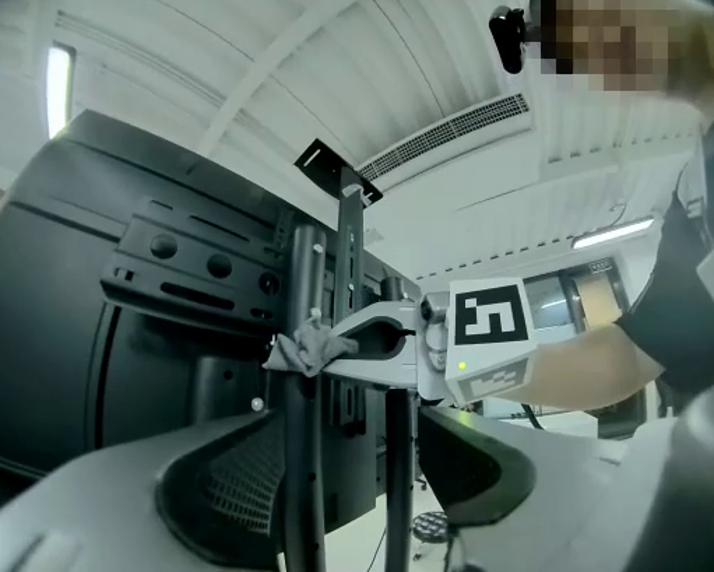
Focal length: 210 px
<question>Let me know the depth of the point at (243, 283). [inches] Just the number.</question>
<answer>10</answer>
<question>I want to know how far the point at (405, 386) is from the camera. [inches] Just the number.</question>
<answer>7</answer>
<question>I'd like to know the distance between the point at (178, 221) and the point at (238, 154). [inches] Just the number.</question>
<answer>70</answer>
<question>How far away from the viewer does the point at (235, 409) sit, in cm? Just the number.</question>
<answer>23</answer>
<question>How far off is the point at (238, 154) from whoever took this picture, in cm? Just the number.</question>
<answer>146</answer>
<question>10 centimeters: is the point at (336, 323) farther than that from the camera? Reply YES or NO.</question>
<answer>YES</answer>
